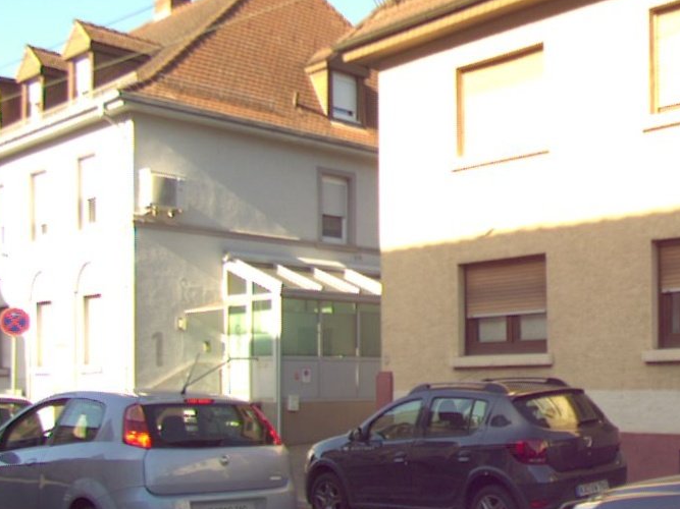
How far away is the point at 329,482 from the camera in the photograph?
11278 millimetres

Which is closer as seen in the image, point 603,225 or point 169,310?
point 603,225

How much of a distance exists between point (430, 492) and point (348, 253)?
56.9 ft

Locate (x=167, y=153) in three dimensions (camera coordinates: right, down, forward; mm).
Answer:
(-3742, -2148, 24574)

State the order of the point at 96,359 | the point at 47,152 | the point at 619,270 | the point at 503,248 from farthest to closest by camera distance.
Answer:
the point at 47,152 > the point at 96,359 > the point at 503,248 > the point at 619,270

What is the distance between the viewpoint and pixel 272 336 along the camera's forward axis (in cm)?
2323

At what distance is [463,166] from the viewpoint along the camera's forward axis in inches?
607

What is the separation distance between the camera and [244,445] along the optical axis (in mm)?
8142

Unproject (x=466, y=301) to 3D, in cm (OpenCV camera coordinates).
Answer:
(191, 68, 1543)

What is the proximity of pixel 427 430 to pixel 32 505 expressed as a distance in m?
3.87

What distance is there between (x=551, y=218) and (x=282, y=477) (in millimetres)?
6976

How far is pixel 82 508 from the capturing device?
817 cm

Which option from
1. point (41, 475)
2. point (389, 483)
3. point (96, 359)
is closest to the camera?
point (41, 475)

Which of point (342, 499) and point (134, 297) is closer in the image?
point (342, 499)

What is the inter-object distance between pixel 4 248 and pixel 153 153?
22.6 feet

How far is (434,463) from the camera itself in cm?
1014

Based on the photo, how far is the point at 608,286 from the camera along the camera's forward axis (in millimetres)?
13090

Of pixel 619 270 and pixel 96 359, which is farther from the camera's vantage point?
pixel 96 359

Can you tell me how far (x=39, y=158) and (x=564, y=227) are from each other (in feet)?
57.1

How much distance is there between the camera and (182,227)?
2456 cm

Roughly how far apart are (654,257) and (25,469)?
7.77 meters

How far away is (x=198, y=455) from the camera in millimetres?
7889

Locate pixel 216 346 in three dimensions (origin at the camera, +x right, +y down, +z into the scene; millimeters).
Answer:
(-2799, 2135, 24802)
